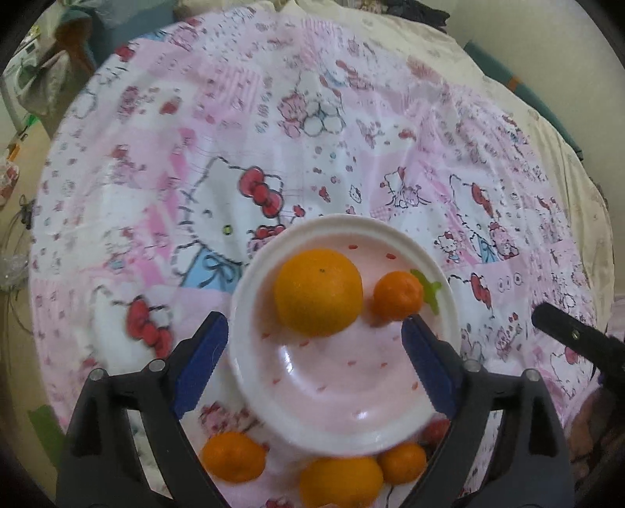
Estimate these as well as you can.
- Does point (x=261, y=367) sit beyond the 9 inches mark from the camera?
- No.
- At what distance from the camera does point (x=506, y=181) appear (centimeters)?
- 32.2 centimeters.
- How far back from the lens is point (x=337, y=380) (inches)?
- 6.8 inches.
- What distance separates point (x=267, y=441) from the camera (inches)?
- 5.3 inches.
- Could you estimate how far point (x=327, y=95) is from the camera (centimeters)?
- 27.5 centimeters.
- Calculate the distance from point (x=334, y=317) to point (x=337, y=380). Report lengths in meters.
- 0.070 meters.
